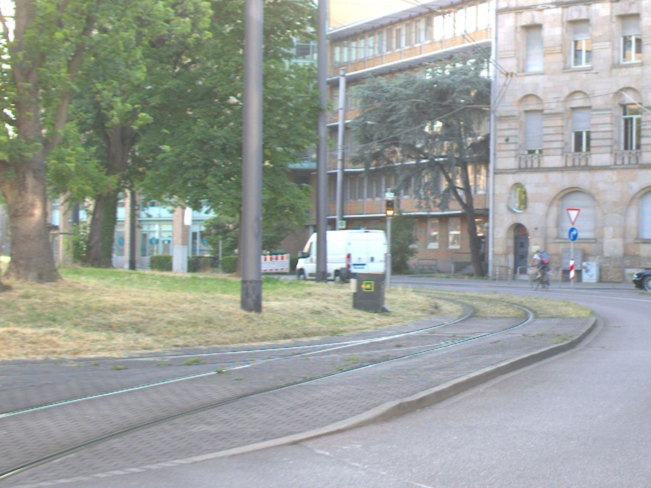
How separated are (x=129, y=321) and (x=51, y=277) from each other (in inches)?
353

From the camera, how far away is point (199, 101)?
59191 millimetres

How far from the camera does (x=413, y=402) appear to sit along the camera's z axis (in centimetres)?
1700

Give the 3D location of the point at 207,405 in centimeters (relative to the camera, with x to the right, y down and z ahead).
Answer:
(-118, 160, 1723)

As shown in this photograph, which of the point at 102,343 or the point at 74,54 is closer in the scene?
the point at 102,343

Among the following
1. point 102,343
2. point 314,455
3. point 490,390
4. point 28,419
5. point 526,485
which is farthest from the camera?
point 102,343

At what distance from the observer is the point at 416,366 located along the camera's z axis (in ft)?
76.6

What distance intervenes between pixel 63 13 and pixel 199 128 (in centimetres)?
2272

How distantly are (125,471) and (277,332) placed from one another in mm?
16597

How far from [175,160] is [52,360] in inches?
1313

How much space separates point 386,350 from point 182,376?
22.7 ft

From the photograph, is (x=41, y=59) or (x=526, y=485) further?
(x=41, y=59)

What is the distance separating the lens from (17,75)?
3530cm

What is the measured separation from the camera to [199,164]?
2263 inches

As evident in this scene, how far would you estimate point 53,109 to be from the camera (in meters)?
36.2

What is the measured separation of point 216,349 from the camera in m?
26.1

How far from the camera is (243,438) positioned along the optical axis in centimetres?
1418

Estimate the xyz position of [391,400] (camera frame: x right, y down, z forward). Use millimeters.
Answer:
(675, 1579, 17455)

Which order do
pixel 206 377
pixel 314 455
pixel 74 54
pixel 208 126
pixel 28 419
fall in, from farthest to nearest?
pixel 208 126
pixel 74 54
pixel 206 377
pixel 28 419
pixel 314 455

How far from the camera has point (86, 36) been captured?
3503cm

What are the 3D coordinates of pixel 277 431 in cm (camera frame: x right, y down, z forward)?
(-41, 159, 1460)

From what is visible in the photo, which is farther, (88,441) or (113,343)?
(113,343)

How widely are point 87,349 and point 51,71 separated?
13.0 m
